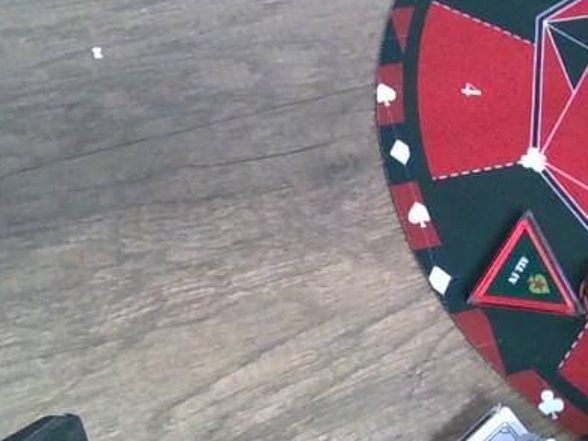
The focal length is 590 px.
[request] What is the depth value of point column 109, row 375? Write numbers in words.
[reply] Thirty-two centimetres.
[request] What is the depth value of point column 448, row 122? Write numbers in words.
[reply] Thirty-eight centimetres.
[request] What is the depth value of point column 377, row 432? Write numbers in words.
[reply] Thirty-one centimetres.
